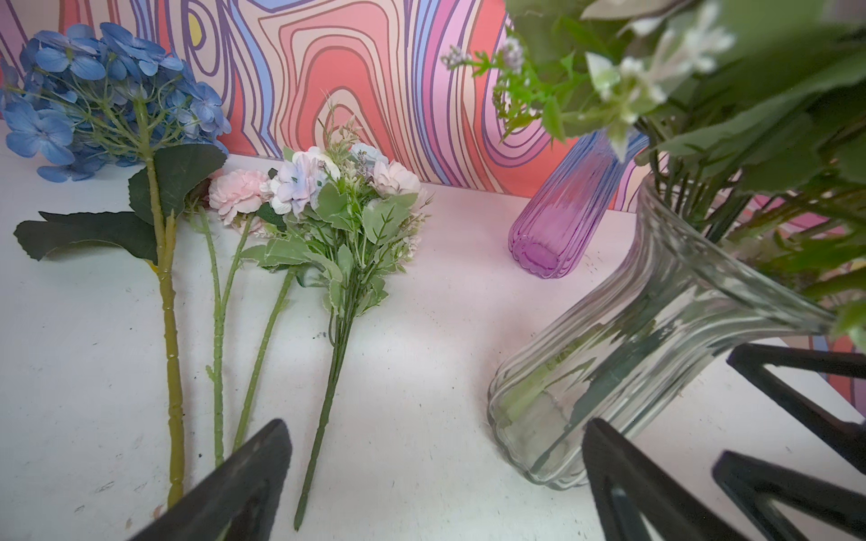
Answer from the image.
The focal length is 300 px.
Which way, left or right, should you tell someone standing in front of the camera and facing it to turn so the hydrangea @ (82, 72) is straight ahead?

right

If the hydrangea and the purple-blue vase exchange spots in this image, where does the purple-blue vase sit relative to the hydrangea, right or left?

left

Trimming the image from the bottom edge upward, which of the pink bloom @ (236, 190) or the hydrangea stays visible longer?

the hydrangea

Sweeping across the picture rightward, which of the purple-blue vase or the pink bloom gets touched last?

the purple-blue vase

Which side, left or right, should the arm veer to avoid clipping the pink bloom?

right

